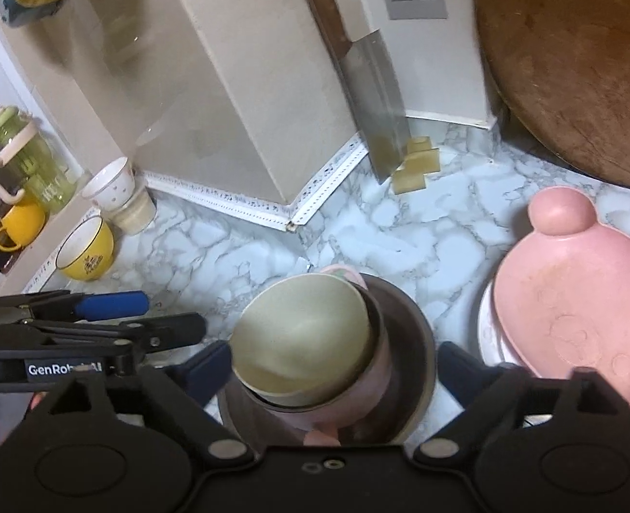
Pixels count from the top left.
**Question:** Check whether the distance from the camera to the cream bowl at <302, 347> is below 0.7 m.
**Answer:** yes

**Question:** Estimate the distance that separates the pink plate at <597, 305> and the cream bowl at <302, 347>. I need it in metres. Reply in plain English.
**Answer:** Roughly 0.275 m in a straight line.

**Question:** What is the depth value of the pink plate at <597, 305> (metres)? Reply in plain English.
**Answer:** Estimated at 0.249 m.

